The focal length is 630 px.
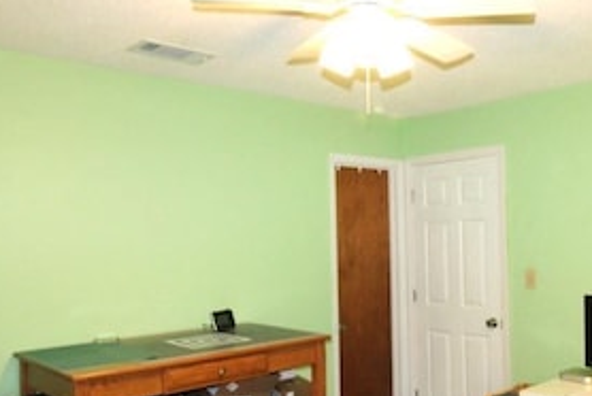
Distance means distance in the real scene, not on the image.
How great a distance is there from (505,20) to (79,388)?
1977 millimetres

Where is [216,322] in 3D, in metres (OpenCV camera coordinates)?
(-0.42, 0.69, 3.54)

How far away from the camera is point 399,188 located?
4626mm

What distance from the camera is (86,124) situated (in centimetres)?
335

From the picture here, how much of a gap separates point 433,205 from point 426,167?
0.28m

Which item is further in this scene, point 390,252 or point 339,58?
point 390,252

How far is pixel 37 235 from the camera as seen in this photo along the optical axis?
319cm

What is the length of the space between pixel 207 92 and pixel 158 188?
63 cm

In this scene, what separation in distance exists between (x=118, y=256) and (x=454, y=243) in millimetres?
2177

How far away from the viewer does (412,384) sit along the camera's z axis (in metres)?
4.52

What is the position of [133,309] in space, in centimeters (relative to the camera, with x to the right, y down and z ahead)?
(-82, 59, 341)

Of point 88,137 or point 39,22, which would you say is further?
point 88,137

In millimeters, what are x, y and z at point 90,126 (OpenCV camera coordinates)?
(-990, -345, 3366)

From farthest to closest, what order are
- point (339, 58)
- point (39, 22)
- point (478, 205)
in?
point (478, 205)
point (39, 22)
point (339, 58)

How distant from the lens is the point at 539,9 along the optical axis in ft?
7.91

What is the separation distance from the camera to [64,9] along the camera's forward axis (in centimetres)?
263

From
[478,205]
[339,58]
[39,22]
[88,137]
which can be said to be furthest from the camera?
[478,205]

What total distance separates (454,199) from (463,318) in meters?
0.83

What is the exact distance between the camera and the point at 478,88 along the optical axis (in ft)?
12.2

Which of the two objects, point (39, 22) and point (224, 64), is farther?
point (224, 64)

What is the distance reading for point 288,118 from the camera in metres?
4.08

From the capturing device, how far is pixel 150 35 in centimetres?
292

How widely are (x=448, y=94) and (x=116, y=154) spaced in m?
1.95
